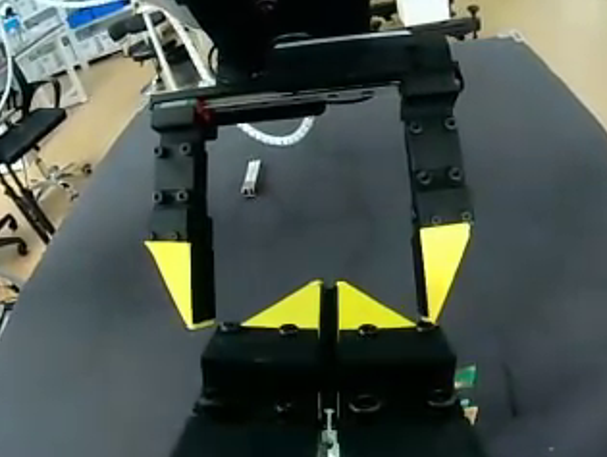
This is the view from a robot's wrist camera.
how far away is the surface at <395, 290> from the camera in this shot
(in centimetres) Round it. 31 centimetres
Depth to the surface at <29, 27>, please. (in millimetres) 3017 millimetres
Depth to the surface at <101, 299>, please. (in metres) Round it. 0.38 metres
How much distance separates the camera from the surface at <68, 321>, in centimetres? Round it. 36 centimetres
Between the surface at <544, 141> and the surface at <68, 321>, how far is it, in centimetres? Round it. 53 centimetres
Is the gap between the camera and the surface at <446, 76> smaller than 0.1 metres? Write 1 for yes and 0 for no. 0
